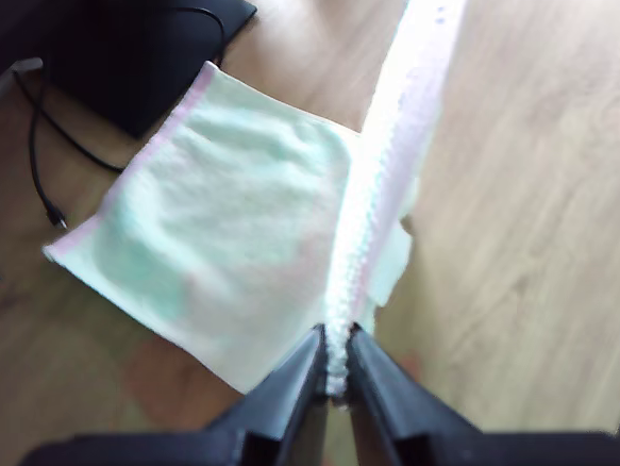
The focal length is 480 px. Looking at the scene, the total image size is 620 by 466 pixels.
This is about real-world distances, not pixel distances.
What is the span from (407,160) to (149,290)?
29.8cm

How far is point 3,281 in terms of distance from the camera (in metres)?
0.41

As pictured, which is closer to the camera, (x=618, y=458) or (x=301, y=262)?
(x=618, y=458)

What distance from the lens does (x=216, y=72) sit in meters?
0.46

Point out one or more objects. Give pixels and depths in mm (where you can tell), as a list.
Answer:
- monitor stand [133,48]: 478 mm
- black cable [53,215]
- tea towel [229,230]: 405 mm

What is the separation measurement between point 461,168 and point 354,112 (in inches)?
4.22

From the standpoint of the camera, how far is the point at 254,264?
392mm

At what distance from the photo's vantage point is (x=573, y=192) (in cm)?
38.3

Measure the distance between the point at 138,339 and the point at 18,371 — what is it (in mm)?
97

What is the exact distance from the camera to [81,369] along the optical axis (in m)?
0.38

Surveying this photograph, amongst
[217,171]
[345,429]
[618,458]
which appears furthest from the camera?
[217,171]

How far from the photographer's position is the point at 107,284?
1.302ft

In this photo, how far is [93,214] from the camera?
0.43m

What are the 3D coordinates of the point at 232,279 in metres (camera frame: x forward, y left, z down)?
(0.389, 0.063, 0.037)

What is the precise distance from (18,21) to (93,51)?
0.13m

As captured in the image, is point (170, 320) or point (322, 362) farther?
point (170, 320)

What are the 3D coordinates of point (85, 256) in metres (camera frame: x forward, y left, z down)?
(0.408, 0.188, 0.020)

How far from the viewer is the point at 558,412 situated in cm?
32.7
